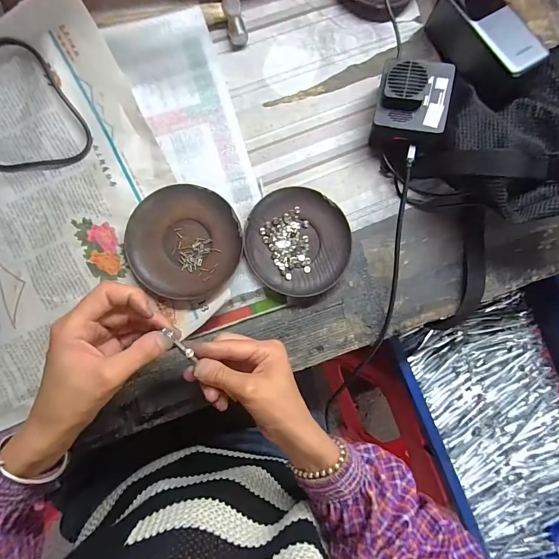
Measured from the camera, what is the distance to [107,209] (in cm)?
37.1

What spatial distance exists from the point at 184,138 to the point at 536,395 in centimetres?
63.6

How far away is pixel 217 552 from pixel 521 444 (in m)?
0.499

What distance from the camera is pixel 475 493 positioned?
0.537 meters

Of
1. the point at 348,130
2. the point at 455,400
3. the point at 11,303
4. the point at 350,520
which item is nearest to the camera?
the point at 350,520

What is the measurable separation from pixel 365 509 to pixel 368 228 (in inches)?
11.10

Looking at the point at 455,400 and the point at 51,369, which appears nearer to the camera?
the point at 51,369

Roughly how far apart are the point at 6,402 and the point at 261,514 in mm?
282

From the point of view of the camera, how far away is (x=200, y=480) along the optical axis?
15.19 inches

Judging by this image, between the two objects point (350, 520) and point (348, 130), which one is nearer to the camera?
point (350, 520)

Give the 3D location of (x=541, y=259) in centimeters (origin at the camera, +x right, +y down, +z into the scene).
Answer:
(31.5, -2.5, 42.7)

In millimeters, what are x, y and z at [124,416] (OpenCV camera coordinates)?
(-158, 140, 361)

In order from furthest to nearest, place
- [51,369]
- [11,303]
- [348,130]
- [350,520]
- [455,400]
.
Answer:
[455,400], [348,130], [11,303], [350,520], [51,369]

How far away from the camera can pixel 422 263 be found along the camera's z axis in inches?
16.36

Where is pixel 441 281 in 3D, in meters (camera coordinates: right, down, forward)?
(0.191, 0.002, 0.417)

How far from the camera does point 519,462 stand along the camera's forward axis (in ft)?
1.788

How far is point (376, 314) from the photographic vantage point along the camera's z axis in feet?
1.332

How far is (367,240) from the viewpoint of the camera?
412 millimetres

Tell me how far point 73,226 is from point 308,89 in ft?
0.985

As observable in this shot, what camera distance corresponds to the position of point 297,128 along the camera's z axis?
0.407m

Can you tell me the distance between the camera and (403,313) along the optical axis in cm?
40.9

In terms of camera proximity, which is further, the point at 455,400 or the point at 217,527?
the point at 455,400

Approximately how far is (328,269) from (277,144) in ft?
0.504
